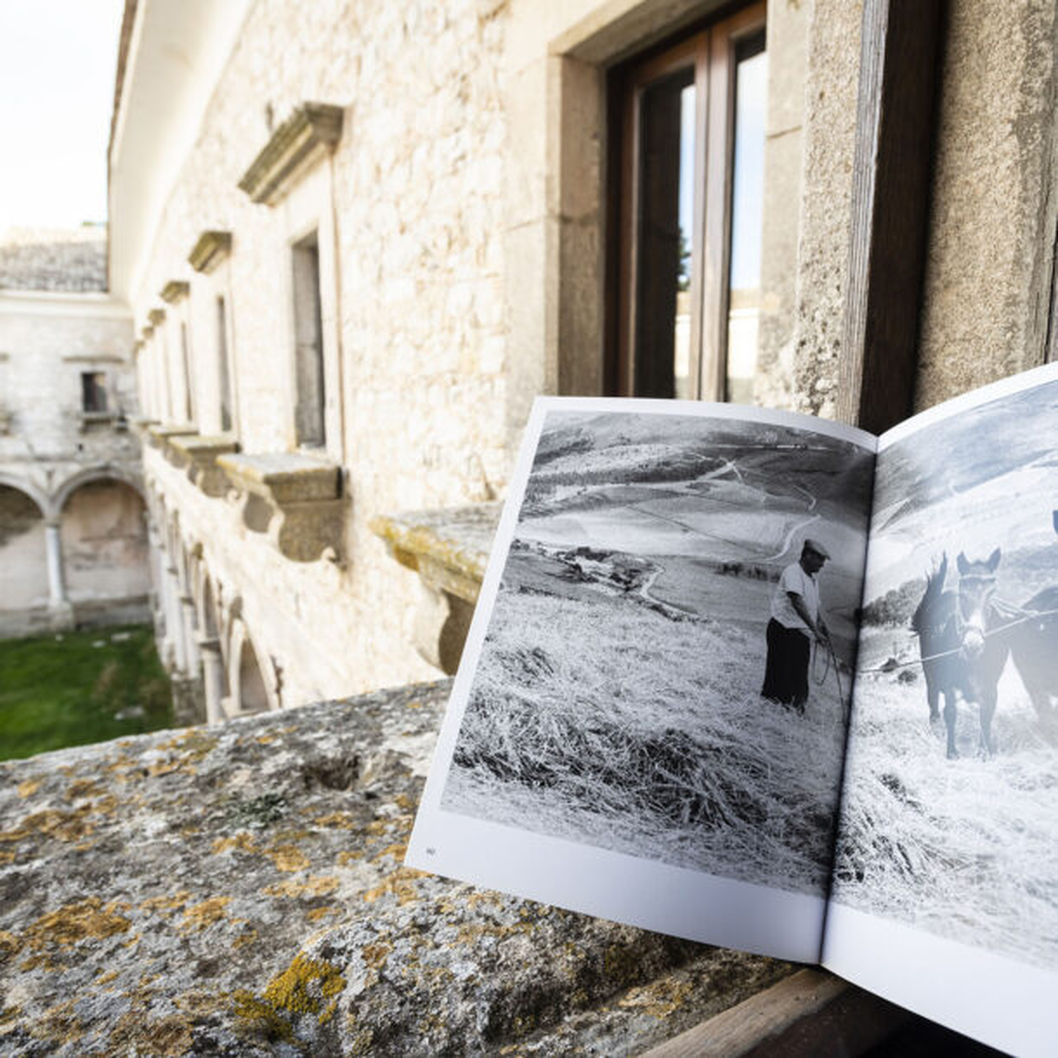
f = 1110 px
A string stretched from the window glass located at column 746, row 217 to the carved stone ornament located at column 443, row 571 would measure 126 centimeters.
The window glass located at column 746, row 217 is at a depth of 301 centimeters.
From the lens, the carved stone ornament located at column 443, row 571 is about 290 centimeters away.
